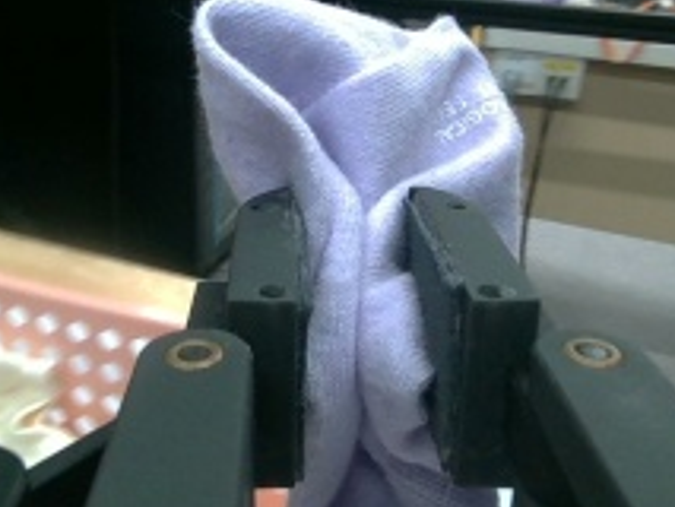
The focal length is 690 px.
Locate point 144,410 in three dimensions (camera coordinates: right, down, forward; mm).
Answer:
(-18, 15, 64)

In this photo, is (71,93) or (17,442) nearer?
(17,442)

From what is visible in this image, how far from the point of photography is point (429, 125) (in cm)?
12.9

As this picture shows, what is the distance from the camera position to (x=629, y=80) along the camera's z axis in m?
1.284

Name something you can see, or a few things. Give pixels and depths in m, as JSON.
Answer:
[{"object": "pale purple sock", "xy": [359, 175], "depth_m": 0.118}]

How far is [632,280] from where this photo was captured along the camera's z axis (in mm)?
1959

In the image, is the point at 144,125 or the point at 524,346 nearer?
the point at 524,346

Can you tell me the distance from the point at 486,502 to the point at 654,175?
1.395 m

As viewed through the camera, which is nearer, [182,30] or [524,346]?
[524,346]

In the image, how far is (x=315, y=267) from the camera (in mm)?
102

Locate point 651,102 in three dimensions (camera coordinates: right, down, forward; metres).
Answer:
(0.580, -0.281, 1.293)

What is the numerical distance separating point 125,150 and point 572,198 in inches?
37.02

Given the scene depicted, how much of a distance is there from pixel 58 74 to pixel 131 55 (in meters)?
0.156

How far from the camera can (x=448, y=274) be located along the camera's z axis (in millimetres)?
85

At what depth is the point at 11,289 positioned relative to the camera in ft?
0.918

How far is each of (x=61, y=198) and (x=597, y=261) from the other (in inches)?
58.76

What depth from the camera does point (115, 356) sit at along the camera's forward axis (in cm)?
27.4

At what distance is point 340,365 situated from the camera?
9.5 cm
